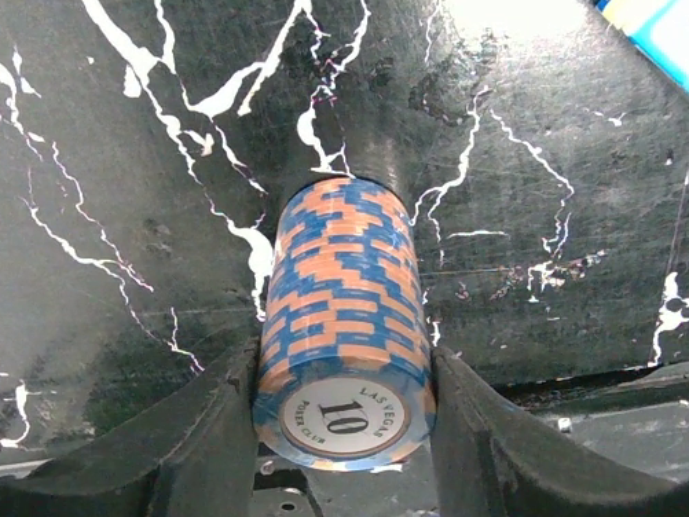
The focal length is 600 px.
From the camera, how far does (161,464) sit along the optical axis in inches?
2.92

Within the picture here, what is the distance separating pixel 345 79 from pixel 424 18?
2.3cm

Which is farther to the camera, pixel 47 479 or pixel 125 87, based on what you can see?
pixel 125 87

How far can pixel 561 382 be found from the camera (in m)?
0.221

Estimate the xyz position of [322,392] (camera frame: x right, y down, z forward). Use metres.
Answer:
(-0.004, 0.027, 0.120)

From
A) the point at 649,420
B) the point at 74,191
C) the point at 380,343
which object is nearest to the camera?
the point at 380,343

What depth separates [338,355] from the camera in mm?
116

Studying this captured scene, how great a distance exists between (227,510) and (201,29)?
10.7cm

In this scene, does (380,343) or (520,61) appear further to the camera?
(520,61)

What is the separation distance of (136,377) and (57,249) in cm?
5.9

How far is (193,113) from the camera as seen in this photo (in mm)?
156

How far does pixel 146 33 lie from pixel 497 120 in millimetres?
90

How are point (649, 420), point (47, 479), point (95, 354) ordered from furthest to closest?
point (649, 420), point (95, 354), point (47, 479)

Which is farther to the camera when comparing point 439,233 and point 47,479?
point 439,233

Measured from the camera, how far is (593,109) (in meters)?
0.155

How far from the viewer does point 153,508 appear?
6.6 centimetres

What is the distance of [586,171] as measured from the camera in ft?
0.545

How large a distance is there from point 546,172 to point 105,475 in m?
0.138

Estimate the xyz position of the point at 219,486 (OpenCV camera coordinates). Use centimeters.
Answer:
(-2.1, 3.8, 9.7)

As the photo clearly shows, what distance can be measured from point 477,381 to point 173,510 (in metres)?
0.062

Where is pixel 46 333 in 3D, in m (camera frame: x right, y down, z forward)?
(-0.102, 0.026, 0.204)

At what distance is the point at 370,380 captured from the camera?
0.388 feet

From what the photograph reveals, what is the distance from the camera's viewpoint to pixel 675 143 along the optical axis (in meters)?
0.161
